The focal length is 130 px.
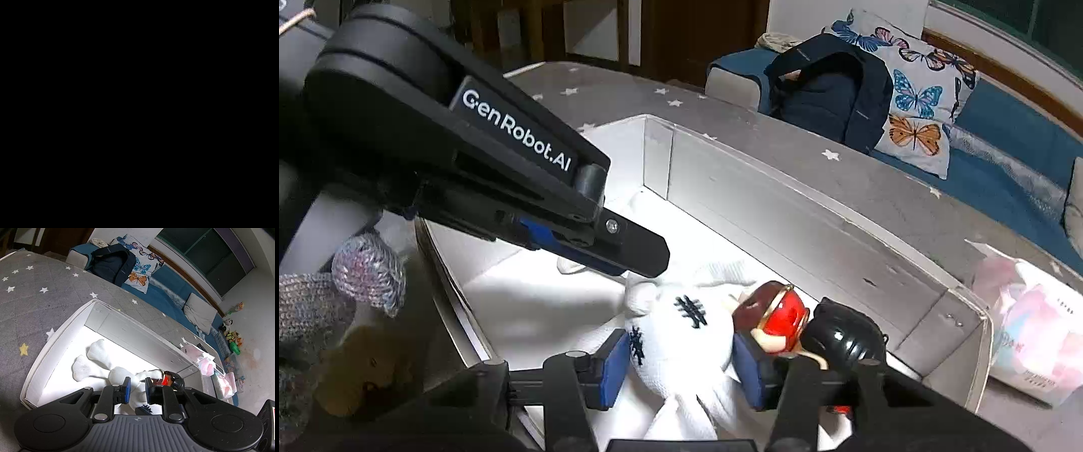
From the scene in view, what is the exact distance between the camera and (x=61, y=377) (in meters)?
0.168

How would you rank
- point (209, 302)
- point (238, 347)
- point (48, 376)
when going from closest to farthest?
point (48, 376) < point (238, 347) < point (209, 302)

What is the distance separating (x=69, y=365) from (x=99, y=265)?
3.517 ft

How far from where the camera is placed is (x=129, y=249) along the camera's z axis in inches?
43.57

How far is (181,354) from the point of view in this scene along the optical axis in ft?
0.889

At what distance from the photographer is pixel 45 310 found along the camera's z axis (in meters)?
0.206

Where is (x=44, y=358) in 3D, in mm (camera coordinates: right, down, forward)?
(-101, 10, 109)

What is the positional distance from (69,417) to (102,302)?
7.62 inches

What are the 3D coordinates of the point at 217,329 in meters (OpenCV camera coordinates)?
(1.546, -0.386, 2.135)

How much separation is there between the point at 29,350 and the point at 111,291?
30.8 centimetres

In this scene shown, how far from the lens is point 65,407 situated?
0.062 metres

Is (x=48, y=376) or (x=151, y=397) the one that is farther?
(x=48, y=376)

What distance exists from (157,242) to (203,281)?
120.9 centimetres

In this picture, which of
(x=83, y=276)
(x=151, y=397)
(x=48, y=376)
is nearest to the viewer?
(x=151, y=397)

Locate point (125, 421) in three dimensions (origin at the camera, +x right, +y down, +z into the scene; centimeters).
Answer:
(-0.7, 3.7, 5.7)

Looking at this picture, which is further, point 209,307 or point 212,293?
point 212,293

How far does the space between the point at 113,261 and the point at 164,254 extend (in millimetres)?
1316

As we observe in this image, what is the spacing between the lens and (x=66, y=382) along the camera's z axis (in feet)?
0.555

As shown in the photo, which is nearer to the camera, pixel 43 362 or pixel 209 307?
pixel 43 362

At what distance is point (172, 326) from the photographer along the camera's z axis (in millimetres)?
492

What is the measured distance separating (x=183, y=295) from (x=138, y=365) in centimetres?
184.6

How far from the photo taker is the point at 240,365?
1.522 m

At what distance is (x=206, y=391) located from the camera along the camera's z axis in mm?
390
